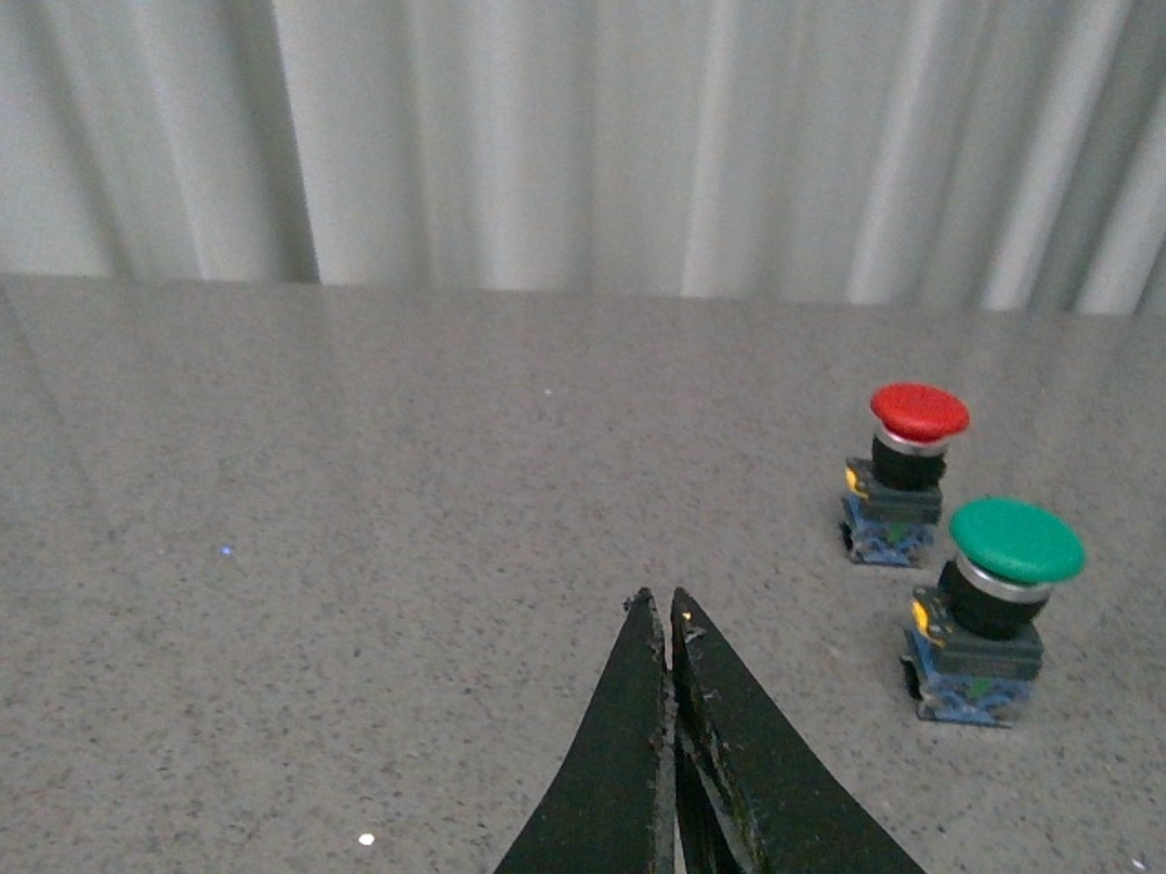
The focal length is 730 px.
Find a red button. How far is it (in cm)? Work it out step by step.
Pixel: (920, 414)
Edges: (873, 412), (968, 412)
Apparent size = 968 - 873 = 95 px
Physical size ≈ 3.7 cm
Distance from the camera = focal length × physical size / apparent size = 730 × 3.7 / 95 = 28.4 cm
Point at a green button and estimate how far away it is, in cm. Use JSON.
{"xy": [1013, 538], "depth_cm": 22.2}
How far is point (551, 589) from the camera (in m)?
0.303
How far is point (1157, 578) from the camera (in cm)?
31.8
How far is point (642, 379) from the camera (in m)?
0.480
